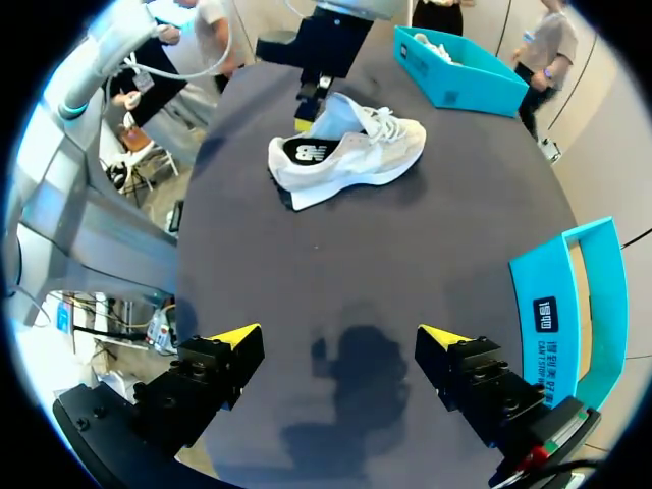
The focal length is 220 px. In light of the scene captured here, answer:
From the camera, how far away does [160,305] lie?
0.754 meters

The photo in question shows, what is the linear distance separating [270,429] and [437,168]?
0.565 metres

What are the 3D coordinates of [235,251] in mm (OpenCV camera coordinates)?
(-186, 1, 353)

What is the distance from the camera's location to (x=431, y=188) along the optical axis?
0.351 metres

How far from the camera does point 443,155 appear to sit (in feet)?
1.217

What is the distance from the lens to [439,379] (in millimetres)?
81

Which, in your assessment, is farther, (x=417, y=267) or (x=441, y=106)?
(x=441, y=106)

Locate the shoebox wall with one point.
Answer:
[555,307]

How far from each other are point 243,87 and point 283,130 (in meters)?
0.392

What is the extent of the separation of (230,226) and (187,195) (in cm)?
18.8

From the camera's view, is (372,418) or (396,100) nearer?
(372,418)

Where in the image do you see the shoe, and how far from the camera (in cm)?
(377,153), 30.7 cm

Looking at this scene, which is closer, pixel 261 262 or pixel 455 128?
pixel 261 262

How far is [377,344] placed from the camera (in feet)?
0.945

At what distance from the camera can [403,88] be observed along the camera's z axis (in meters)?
0.451

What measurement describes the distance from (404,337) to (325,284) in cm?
14.4

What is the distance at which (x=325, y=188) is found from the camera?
1.126 feet

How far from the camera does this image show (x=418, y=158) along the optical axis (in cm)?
37.3

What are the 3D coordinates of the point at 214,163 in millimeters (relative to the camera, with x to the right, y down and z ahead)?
(-306, -214, 429)
